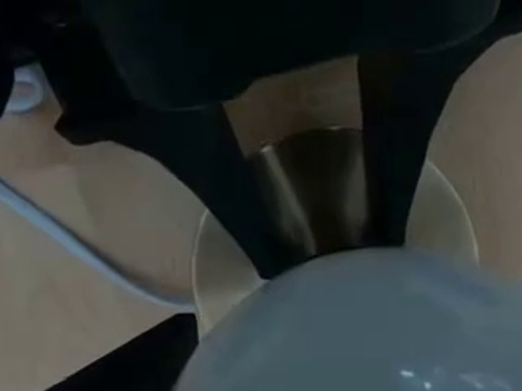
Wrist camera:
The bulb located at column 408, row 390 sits 4.7 centimeters from the gripper's fingertips.
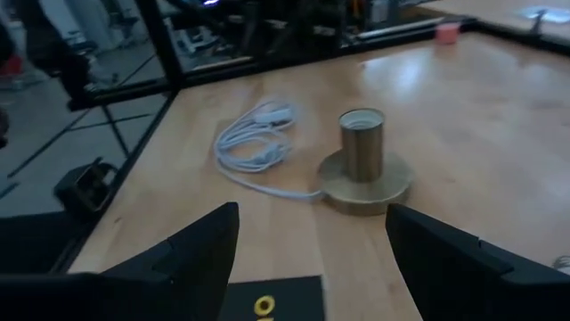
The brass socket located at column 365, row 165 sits 18.2 centimeters from the gripper's fingertips.
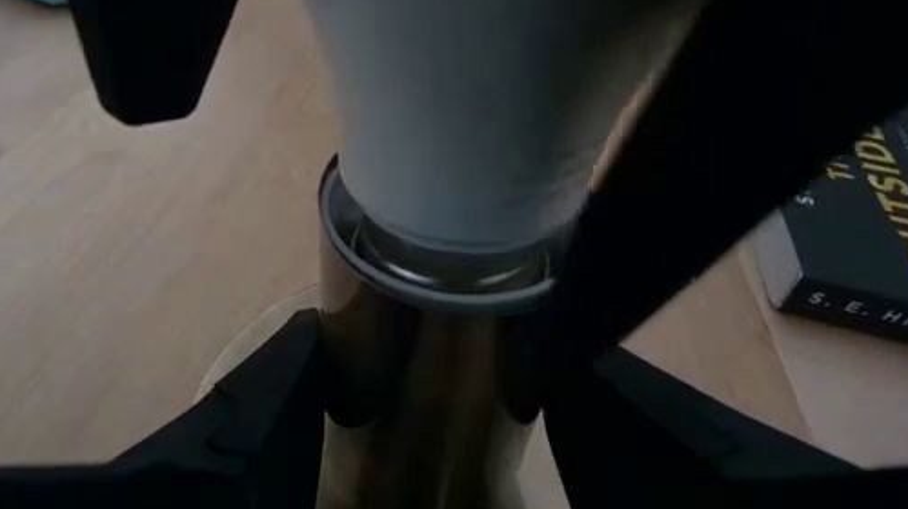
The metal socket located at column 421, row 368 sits 2.9 centimeters from the gripper's fingertips.
